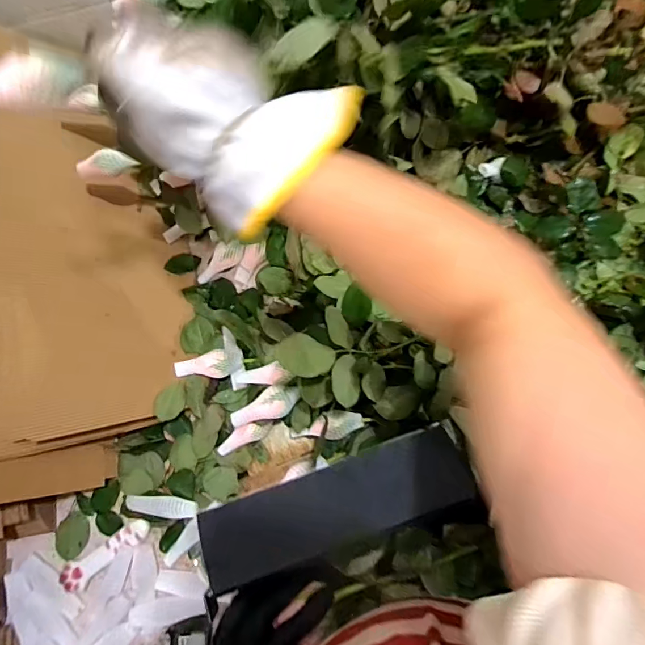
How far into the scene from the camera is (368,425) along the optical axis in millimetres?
486

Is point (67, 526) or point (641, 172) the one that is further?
point (641, 172)

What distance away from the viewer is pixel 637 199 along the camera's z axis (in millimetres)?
590

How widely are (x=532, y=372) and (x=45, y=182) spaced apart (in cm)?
62.5

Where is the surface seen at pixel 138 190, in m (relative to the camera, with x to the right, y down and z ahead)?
(-0.264, -0.189, 0.605)

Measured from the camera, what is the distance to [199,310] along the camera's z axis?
0.566 metres

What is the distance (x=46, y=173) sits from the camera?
0.568m

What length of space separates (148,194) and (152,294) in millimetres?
160

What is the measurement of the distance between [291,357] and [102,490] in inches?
12.74

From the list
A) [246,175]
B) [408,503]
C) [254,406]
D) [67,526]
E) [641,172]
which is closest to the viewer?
[246,175]

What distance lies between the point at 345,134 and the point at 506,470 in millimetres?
209

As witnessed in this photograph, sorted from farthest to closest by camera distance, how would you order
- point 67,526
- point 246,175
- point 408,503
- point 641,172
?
1. point 641,172
2. point 67,526
3. point 408,503
4. point 246,175

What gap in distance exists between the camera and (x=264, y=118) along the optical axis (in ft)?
0.869

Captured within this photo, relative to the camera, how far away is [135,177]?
608mm

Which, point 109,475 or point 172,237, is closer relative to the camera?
point 109,475

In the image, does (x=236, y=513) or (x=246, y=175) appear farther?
(x=236, y=513)

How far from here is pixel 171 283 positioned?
57.7 cm

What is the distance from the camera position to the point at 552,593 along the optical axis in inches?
5.82

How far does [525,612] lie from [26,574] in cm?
57.9

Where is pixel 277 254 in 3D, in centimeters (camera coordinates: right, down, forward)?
(-6.2, -9.2, 57.9)

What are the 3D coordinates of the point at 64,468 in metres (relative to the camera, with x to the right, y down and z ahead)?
(-0.295, 0.167, 0.481)

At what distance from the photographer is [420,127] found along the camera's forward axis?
1.726 ft

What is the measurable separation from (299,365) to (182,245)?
307 millimetres
